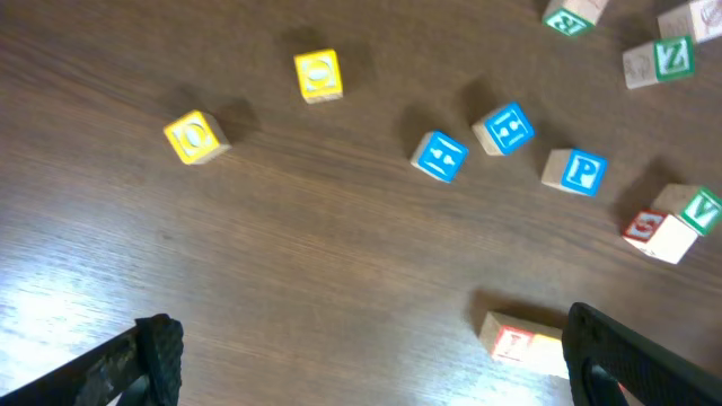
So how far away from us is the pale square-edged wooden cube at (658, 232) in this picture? 11.6 inches
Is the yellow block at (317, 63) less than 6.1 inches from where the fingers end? no
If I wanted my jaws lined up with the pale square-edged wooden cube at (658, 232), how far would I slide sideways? 9.6 inches right
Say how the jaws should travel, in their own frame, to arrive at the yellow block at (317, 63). 1.3 inches left / 1.8 inches up / 8.5 inches forward
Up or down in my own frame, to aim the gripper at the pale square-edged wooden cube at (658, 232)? down
